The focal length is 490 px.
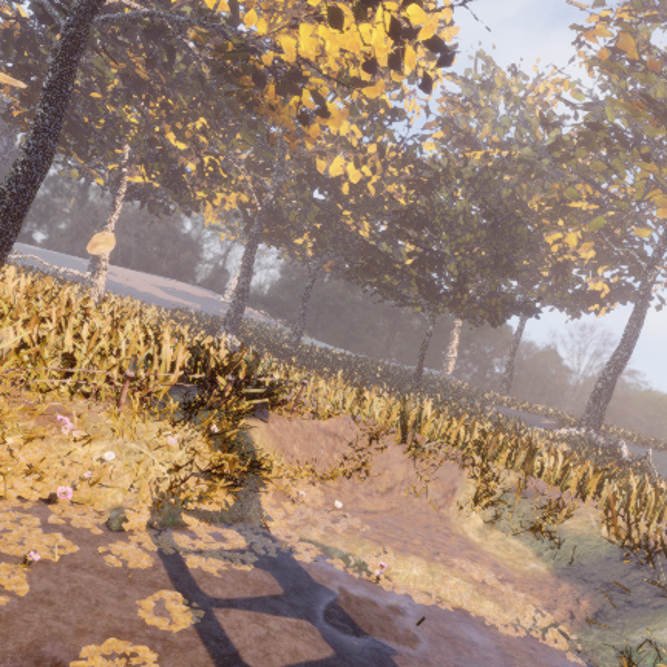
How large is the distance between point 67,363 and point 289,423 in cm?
466

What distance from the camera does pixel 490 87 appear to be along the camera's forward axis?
5979 centimetres

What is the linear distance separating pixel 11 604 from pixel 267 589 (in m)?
2.81

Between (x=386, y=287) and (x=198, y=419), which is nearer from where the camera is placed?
(x=198, y=419)

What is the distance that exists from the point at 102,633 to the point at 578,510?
10.3 metres

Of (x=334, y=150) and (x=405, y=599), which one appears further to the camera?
(x=334, y=150)

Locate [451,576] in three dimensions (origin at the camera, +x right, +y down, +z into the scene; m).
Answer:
(1.99, 4.11, 7.86)

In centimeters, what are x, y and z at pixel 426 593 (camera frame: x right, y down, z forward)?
(148, 414, 739)

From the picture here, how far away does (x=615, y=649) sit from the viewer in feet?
21.6

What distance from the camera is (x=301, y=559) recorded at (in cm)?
725

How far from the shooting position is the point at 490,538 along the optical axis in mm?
10569

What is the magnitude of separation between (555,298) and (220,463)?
45.9 metres

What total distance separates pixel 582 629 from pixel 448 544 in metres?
2.69

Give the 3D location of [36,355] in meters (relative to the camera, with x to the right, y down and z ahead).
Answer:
(-5.46, 0.47, 9.27)

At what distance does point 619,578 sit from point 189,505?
7892mm

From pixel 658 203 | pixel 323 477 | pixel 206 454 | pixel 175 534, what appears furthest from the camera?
pixel 658 203

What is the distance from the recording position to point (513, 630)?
276 inches

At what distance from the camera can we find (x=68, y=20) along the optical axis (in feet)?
60.7

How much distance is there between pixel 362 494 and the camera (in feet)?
36.2

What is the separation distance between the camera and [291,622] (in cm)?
540

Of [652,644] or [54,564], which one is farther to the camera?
[652,644]

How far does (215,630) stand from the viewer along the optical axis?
4823 mm

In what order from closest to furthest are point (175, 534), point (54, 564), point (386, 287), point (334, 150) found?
point (54, 564) → point (175, 534) → point (386, 287) → point (334, 150)
